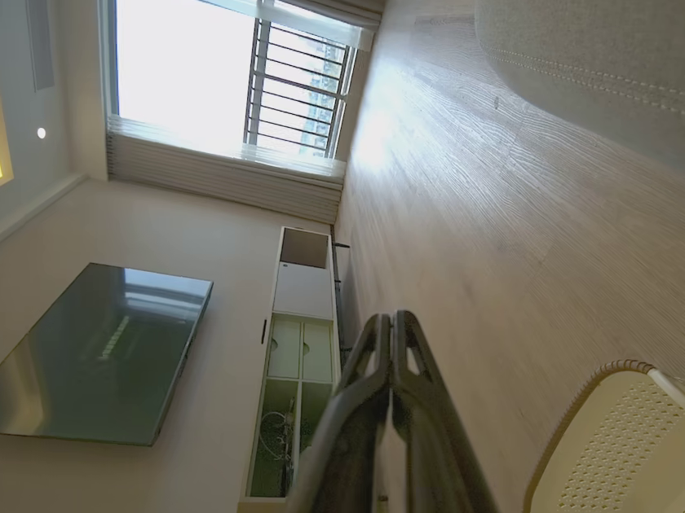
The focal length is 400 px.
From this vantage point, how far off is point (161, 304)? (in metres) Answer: Along the camera's viewing axis, point (161, 304) is 2.44m out.
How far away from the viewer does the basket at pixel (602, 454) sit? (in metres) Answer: Seen from the camera, the basket at pixel (602, 454) lies at a depth of 0.43m.
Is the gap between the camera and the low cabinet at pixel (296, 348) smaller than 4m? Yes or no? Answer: yes
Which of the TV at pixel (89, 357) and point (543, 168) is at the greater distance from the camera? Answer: Ranking the TV at pixel (89, 357) and point (543, 168) by depth, the farther comes out as the TV at pixel (89, 357).
